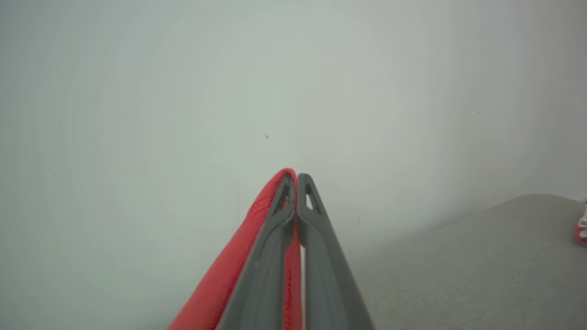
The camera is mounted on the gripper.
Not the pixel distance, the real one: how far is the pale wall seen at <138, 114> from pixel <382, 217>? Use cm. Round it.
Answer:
~60 centimetres
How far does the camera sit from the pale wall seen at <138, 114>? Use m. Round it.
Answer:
~0.39 metres
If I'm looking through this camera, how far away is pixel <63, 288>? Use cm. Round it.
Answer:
~42 centimetres
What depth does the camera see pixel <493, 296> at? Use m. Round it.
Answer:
~0.31 metres
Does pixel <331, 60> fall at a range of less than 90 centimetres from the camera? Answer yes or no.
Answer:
Yes
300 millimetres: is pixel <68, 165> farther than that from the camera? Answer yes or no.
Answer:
Yes
